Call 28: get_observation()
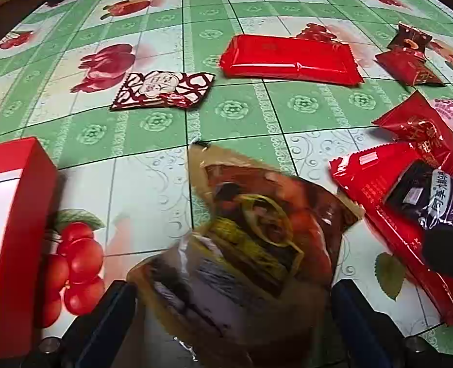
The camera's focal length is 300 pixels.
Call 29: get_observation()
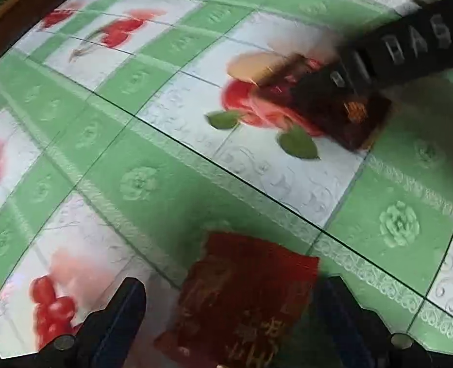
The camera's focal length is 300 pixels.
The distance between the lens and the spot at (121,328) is 0.085 m.
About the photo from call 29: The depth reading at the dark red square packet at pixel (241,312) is 0.107 m.
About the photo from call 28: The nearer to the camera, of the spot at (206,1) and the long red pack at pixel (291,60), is the long red pack at pixel (291,60).
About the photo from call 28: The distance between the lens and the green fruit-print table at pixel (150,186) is 0.167 m.
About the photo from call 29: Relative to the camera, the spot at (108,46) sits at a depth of 0.247 m.
